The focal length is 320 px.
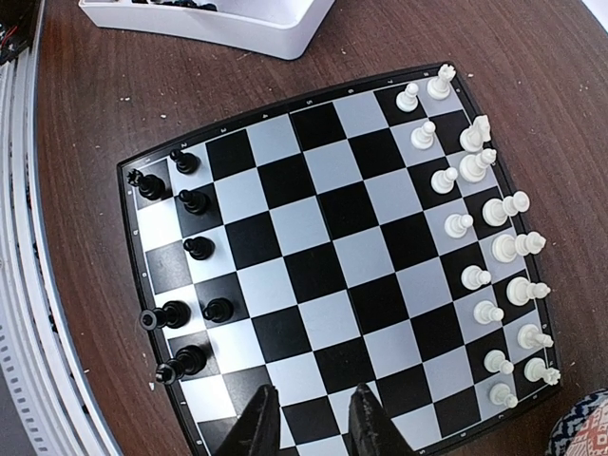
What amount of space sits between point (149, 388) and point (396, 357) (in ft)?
0.608

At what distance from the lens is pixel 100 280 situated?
223 millimetres

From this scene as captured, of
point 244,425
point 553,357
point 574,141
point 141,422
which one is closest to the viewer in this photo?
point 244,425

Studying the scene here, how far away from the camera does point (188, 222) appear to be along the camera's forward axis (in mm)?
210

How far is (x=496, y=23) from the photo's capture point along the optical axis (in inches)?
9.72

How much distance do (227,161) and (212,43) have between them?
0.132 m

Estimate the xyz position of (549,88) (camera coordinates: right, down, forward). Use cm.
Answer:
(23.3, -13.3, 23.3)

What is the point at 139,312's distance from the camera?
21.8 cm

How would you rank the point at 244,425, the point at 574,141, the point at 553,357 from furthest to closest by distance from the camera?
the point at 574,141
the point at 553,357
the point at 244,425

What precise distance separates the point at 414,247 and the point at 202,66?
22.8 centimetres

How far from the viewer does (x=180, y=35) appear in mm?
253

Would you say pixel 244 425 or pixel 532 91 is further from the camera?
pixel 532 91

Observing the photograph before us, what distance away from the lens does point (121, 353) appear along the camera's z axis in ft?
0.699

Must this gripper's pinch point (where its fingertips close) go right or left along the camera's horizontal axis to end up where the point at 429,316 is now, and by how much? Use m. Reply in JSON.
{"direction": "right", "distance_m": 0.076}

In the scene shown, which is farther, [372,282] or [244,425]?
[372,282]

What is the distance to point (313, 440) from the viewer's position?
0.182m

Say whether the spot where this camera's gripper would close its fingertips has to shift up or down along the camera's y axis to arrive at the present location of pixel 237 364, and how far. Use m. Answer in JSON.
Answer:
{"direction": "down", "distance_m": 0.035}

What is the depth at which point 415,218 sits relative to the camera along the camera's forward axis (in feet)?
0.665

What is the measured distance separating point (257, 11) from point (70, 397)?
39.5 cm

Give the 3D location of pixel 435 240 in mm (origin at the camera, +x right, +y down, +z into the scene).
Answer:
(82, 10, 200)

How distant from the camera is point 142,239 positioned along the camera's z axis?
20.9cm

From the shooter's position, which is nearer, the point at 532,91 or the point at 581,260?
the point at 581,260

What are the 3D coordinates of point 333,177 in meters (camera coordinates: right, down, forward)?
(0.016, -0.032, 0.210)

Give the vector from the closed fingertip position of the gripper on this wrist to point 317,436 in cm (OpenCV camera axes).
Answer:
(0.4, 8.5, 9.0)

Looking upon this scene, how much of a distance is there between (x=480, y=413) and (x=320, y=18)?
0.339 m

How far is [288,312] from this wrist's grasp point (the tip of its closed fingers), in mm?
106

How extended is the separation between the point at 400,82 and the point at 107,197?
253mm
